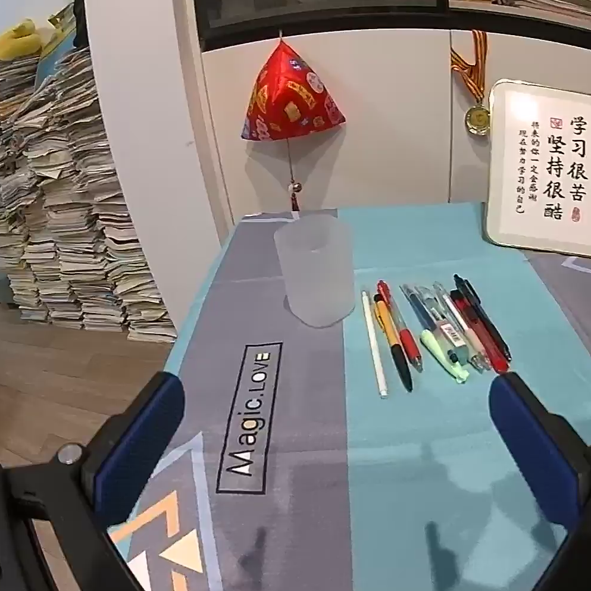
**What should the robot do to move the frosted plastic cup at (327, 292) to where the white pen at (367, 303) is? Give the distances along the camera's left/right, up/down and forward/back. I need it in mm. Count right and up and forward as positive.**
(43, -14, 41)

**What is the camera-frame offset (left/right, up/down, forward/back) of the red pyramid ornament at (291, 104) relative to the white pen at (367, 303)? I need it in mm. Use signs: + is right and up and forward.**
(-115, 323, 174)

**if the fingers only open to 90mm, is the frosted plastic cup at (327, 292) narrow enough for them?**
yes

